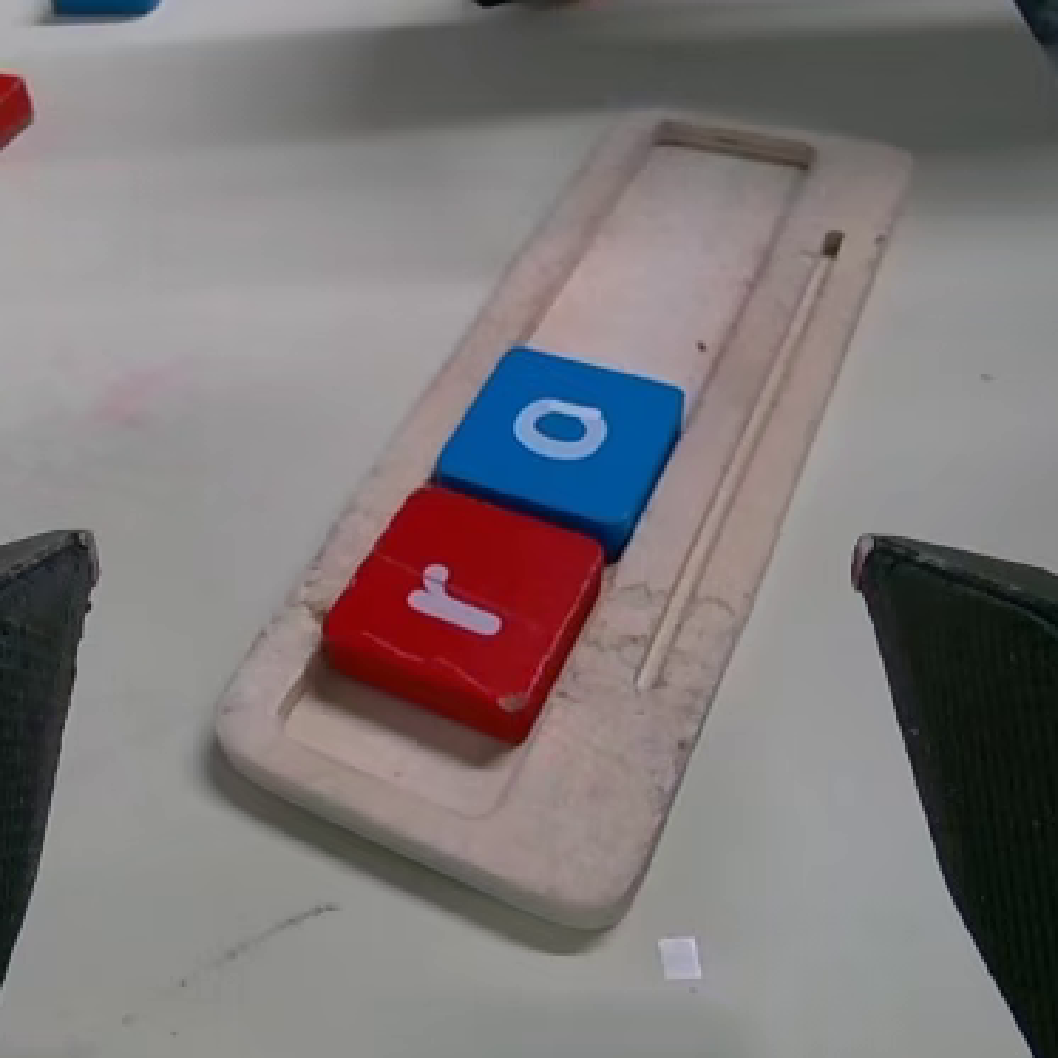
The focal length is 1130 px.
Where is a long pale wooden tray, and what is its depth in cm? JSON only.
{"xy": [704, 262], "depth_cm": 22.1}
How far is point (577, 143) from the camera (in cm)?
25.1
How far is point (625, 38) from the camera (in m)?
0.281
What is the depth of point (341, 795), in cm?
15.1
